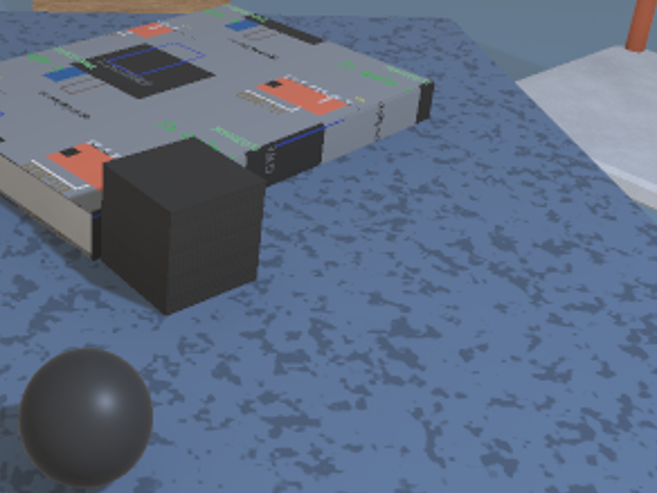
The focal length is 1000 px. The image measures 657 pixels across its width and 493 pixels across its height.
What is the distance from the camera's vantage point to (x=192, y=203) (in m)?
0.388

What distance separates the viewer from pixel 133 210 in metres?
0.400

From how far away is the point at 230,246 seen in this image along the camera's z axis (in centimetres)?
41.4

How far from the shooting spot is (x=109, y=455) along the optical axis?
11.94 inches

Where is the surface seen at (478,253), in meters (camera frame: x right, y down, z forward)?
(0.067, 0.002, 0.478)

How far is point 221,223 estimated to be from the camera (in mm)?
404

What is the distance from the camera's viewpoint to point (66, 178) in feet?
1.454

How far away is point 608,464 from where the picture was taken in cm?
36.9

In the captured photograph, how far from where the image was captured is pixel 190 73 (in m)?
0.564

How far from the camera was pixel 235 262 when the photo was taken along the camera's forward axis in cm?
42.1

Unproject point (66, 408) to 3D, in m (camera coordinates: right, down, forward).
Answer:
(-0.078, 0.049, 0.299)
